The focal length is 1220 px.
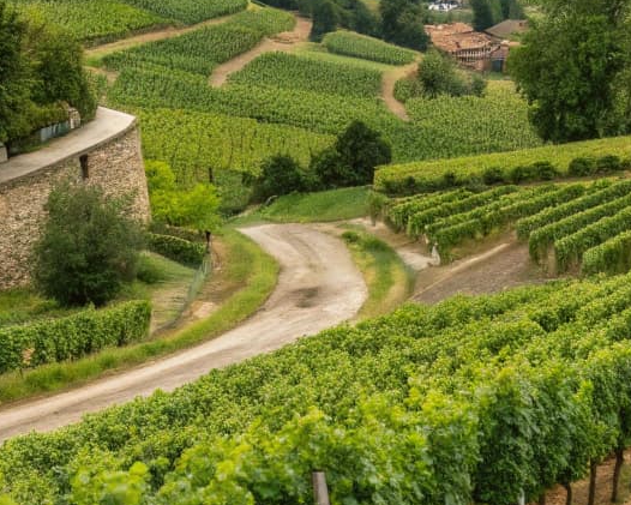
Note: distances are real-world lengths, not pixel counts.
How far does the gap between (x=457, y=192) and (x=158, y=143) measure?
20.8m

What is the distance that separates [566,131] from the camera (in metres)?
62.4

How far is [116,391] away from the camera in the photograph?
2656cm

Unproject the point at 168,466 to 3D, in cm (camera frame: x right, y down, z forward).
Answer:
(-173, 249, 1476)

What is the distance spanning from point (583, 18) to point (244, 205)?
1954cm

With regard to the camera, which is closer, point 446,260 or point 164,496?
point 164,496

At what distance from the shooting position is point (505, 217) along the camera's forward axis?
42.7 metres

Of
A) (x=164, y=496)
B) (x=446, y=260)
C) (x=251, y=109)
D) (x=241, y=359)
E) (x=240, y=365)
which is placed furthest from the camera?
(x=251, y=109)

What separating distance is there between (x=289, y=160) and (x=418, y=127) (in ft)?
60.0

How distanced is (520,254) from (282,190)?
77.8 ft

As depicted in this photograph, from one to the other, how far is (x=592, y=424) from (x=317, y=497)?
216 inches

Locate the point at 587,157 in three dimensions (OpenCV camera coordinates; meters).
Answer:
(11.41, -3.98, 50.80)

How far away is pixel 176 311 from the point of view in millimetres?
35663

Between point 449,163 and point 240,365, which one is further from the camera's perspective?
point 449,163

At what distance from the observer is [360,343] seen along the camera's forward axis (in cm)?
2392

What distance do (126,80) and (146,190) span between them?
25092 millimetres

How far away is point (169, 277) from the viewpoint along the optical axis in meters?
40.2

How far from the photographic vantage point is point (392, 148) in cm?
7231

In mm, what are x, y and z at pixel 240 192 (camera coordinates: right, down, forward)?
(-3743, -3028, 61019)

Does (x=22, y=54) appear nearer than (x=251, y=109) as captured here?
Yes

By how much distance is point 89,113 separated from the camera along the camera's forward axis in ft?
167

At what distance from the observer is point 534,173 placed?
5107 centimetres

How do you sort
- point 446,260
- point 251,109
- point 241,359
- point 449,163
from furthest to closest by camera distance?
1. point 251,109
2. point 449,163
3. point 446,260
4. point 241,359
